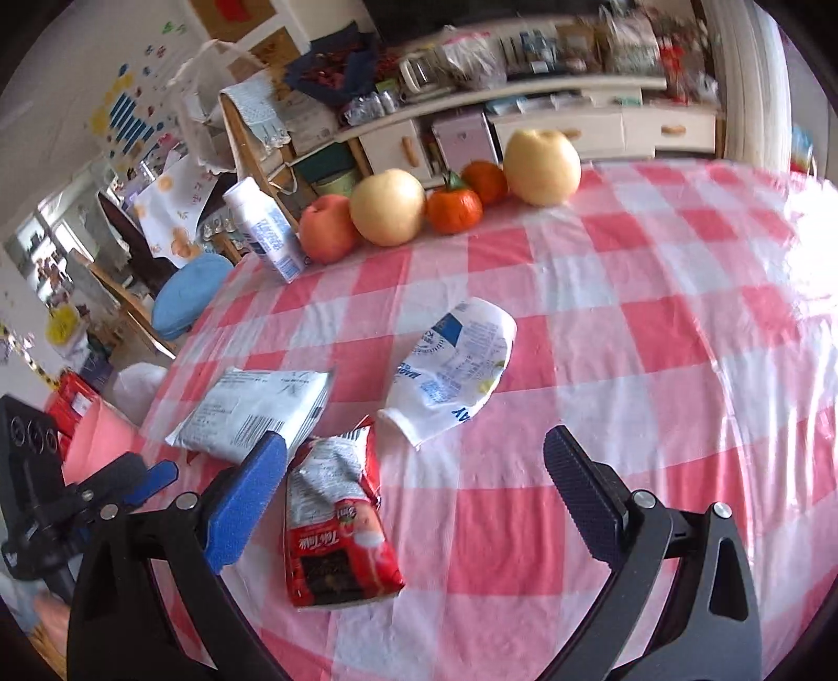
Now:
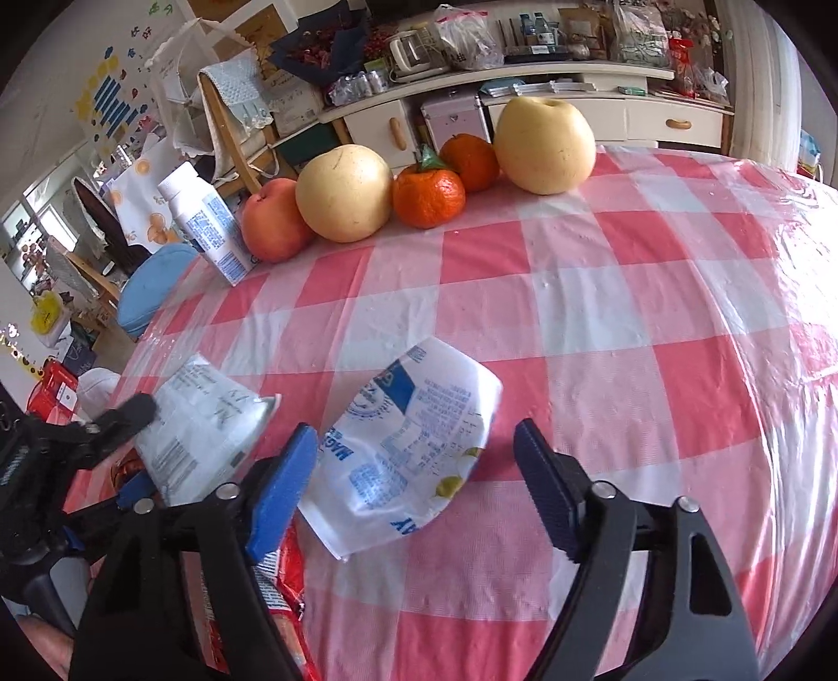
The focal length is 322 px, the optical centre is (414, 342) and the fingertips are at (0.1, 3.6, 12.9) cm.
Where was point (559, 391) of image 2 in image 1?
[555, 334]
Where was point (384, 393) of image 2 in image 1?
[439, 335]
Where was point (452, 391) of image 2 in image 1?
[486, 325]
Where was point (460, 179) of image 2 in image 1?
[478, 197]
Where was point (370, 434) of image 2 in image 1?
[431, 363]
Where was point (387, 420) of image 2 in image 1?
[443, 352]
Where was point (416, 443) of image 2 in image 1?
[464, 363]
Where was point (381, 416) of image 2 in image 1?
[438, 351]
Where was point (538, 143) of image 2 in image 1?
[536, 167]
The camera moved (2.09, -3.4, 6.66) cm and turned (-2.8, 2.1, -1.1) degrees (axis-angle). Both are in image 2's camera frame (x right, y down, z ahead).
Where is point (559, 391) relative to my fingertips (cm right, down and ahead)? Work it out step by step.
Same point in image 1: (555, 334)
Lens distortion: small
With the camera's turn undone = (555, 334) rotated by (2.8, -2.1, 1.1) degrees = (542, 321)
Shift in y = 321 - 391 = -70 px
Pixels from centre = 321 - 342 = -21 px
Depth = (focal length * move down - pixels from centre * move ahead) / shift = (322 * (-3.4) - (-21) * 6.66) / (-70) = (-1094.8 - (-139.86)) / (-70) = -954.94 / (-70) = 13.6 cm
Right of the camera: about 6.7 cm
Down from the camera: about 2.2 cm
From the fingertips = (right, down, depth) - fingertips = (6.7, 2.2, 13.6) - (0.1, 3.6, 12.9) = (6.6, -1.4, 0.7) cm
Between the fingers? no
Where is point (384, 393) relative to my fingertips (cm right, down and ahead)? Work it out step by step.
Same point in image 1: (439, 335)
Lens distortion: small
With the camera's turn undone = (439, 335) rotated by (2.8, -2.1, 1.1) degrees = (427, 320)
Shift in y = 320 - 393 = -73 px
Pixels from centre = 320 - 342 = -22 px
Depth = (focal length * move down - pixels from centre * move ahead) / shift = (322 * (-3.4) - (-22) * 6.66) / (-73) = (-1094.8 - (-146.52)) / (-73) = -948.28 / (-73) = 13.0 cm
Right of the camera = (x - centre x) * depth / focal length = (384 - 414) * 13.0 / 322 = -1.2 cm
Down from the camera = (y - centre y) * depth / focal length = (393 - 342) * 13.0 / 322 = 2.1 cm
From the fingertips = (right, down, depth) - fingertips = (-1.2, 2.1, 13.0) - (0.1, 3.6, 12.9) = (-1.3, -1.5, 0.1) cm
Between the fingers? maybe
